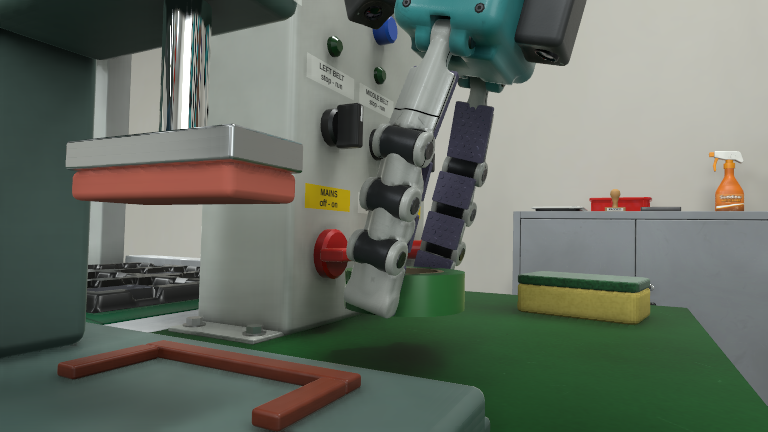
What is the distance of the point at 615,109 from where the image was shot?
196.1cm

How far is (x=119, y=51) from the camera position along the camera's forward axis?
0.167 meters

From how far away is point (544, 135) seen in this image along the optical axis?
6.830 ft

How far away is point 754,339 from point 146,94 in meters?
3.425

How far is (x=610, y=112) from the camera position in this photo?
196.9cm

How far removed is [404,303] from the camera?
22.4 centimetres

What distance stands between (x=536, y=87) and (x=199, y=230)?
208.6 cm

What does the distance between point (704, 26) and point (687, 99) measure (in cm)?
27.7

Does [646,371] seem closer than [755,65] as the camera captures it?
Yes

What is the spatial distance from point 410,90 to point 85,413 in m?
0.163

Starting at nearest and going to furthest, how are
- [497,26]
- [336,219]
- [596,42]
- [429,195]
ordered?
[497,26], [336,219], [596,42], [429,195]

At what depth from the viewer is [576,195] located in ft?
6.609

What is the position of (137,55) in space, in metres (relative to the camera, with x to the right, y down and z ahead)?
(-1.670, -1.087, 3.306)

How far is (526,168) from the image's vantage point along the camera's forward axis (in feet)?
6.923

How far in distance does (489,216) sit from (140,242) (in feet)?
7.634

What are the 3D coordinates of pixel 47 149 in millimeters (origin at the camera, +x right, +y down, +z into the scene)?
(-114, -23, 165)

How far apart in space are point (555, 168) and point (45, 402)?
2.112 m

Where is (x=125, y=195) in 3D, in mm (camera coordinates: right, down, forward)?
(-64, -5, 122)

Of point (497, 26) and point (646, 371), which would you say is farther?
point (646, 371)

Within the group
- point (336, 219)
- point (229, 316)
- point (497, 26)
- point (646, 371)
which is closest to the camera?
point (497, 26)

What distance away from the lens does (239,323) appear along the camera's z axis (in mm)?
314

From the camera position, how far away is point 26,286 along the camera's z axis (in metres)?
0.160

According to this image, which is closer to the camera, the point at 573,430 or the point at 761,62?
the point at 573,430
